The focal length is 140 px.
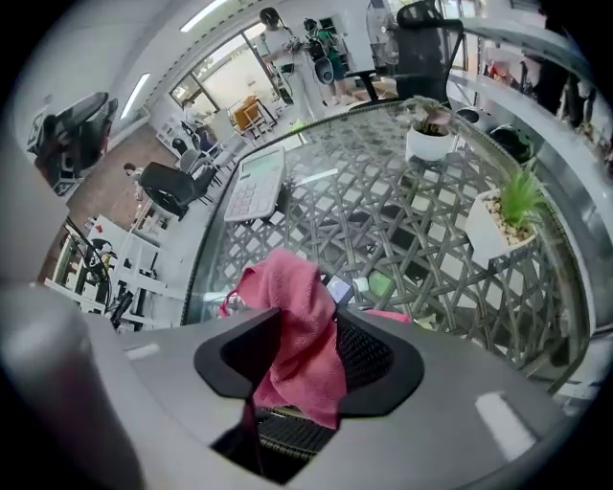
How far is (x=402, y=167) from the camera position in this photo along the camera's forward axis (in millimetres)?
182

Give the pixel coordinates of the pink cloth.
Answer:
(296, 316)

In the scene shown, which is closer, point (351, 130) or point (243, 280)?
point (243, 280)

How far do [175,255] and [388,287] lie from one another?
266.1 cm

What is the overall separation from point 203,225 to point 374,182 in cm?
218.0

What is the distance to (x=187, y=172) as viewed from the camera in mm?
1020

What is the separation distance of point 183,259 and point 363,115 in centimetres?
230.6

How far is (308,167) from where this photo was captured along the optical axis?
0.27 metres

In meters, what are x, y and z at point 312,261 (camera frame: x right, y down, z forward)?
(0.006, 0.027, 0.170)

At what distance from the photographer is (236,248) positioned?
23.5 centimetres

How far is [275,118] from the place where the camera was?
278.4 centimetres

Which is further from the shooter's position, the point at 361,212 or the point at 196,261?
the point at 196,261

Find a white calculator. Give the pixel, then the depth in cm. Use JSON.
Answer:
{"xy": [257, 185], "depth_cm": 24.3}

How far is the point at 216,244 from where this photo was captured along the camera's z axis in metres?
0.26

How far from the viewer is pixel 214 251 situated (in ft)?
0.83

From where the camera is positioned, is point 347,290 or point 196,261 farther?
point 196,261

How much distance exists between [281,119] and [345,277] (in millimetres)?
3890

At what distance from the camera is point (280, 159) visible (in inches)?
9.31

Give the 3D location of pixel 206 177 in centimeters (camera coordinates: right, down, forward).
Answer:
(-109.4, -66.5, 128.1)
